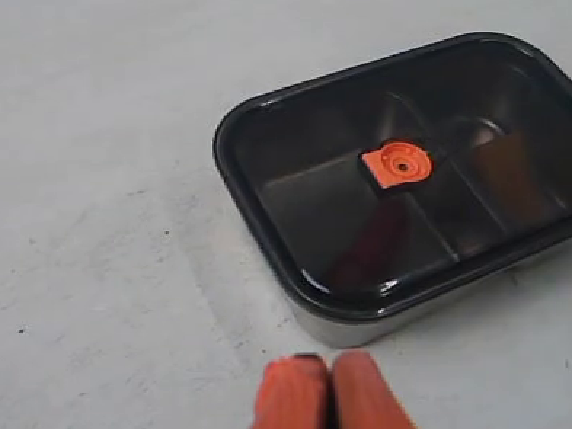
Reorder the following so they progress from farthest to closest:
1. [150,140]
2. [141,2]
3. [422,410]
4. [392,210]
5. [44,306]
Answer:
[141,2]
[150,140]
[392,210]
[44,306]
[422,410]

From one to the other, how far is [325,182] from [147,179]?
0.367 ft

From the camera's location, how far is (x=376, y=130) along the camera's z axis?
1.491ft

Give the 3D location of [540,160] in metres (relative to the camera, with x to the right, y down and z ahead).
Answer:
(0.157, -0.033, 0.437)

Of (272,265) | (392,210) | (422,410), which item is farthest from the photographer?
(392,210)

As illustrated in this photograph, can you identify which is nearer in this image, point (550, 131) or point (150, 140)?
point (550, 131)

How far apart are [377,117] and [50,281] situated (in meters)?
0.218

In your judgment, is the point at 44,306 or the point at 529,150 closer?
the point at 44,306

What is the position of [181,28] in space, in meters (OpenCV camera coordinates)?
(-0.078, -0.139, 0.540)

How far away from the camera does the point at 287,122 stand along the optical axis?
42.1cm

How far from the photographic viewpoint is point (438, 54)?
1.441 ft

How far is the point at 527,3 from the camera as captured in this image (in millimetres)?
581

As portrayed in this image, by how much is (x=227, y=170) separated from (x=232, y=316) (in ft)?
0.273

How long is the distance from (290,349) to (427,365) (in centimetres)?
7.6

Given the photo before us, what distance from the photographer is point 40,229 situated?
0.431m

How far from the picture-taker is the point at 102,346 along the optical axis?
389 millimetres

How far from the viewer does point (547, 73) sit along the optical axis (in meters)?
0.442

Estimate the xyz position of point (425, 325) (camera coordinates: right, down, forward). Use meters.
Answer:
(0.080, 0.063, 0.405)

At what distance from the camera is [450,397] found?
381 millimetres

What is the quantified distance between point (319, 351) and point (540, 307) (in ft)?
0.442

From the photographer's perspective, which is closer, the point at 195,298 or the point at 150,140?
the point at 195,298

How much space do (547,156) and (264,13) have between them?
0.243 metres

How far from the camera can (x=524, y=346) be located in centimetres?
39.9
